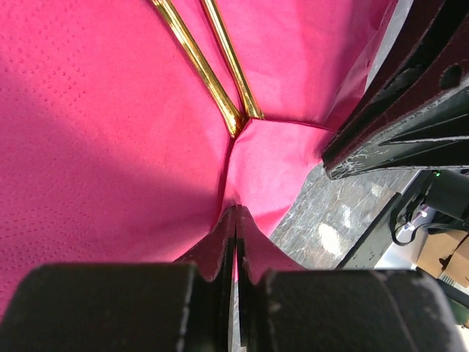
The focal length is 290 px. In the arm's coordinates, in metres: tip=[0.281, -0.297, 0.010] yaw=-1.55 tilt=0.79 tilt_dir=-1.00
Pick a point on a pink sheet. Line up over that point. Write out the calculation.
Pink sheet: at (119, 171)
Spot straight below the gripper: (235, 213)
Error right in the picture ≈ -0.052 m
Error up in the picture ≈ 0.042 m
Picture right, in the arm's axes = (cos(yaw), sin(yaw)) = (cos(-1.55), sin(-1.55)) = (0.021, -1.000)
Picture up, in the arm's axes = (-sin(yaw), cos(yaw)) = (1.000, 0.021)
Move = error right * picture right + error up * picture up = -0.052 * (0.021, -1.000) + 0.042 * (1.000, 0.021) = (0.041, 0.053) m
Target = tip + move = (0.281, -0.297) + (0.041, 0.053) = (0.322, -0.244) m
Distance to move = sqrt(0.041^2 + 0.053^2) = 0.067 m
Lined up already (within 0.02 m)? 0.067 >= 0.02, so no
